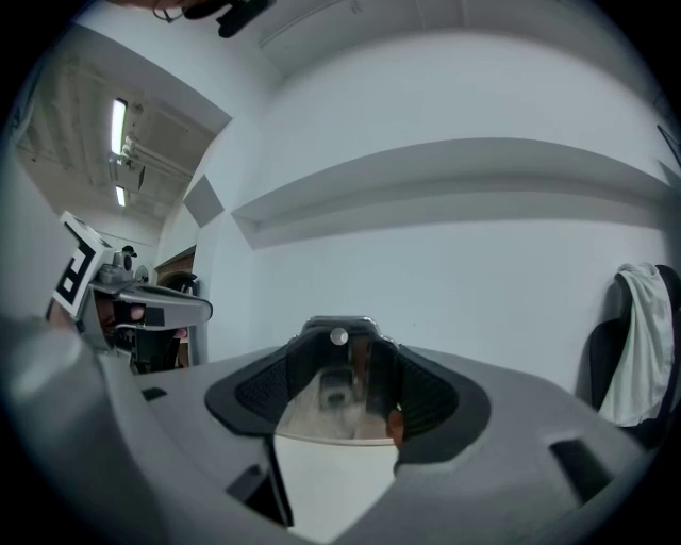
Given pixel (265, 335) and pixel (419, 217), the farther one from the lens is pixel (265, 335).
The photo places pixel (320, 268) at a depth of five hundred eighty-four millimetres.
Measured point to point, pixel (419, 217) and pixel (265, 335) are seven hundred seventy-five millimetres apart.
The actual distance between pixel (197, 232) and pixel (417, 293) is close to one thousand six hundred three millimetres.
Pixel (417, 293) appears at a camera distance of four hundred twenty-seven millimetres.
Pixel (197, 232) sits one thousand sixty-one millimetres from the camera.
